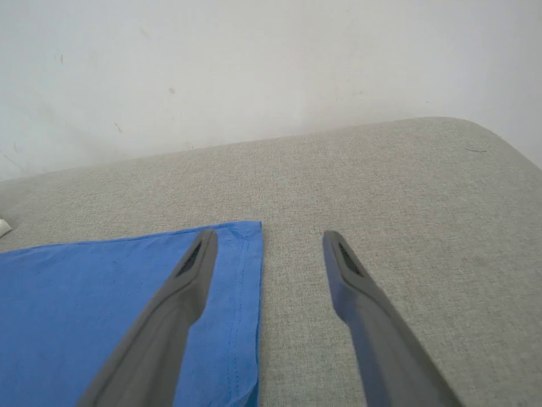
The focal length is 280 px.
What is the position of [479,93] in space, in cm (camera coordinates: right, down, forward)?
(35.5, -18.7, 47.5)

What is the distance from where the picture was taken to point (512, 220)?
221 millimetres

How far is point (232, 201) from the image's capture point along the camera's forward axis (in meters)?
0.28

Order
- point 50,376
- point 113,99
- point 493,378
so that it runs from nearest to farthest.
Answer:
point 493,378 → point 50,376 → point 113,99

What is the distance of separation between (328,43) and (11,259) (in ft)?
1.55

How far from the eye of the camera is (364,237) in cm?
22.1

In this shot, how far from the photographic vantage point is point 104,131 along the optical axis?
0.53 meters

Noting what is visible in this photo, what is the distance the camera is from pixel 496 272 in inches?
7.39

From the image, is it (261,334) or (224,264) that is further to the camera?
(224,264)

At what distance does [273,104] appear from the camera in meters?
0.49

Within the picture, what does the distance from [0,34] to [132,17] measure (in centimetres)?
21.1

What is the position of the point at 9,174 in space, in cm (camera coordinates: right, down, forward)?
(-56.1, -6.3, 59.0)

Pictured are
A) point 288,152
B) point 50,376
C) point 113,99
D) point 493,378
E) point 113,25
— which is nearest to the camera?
point 493,378

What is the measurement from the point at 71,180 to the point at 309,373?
39.2 centimetres

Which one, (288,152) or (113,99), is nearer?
(288,152)

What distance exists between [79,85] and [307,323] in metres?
0.53

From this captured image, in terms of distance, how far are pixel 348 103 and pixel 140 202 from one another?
1.228ft

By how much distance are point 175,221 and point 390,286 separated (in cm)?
19.2

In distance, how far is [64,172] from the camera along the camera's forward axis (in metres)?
0.41

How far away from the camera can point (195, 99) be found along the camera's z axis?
485 mm

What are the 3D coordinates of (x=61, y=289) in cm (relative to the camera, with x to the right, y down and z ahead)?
(-16.7, 6.8, 21.5)

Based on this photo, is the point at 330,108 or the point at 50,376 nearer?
the point at 50,376

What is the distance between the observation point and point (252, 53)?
1.442 ft
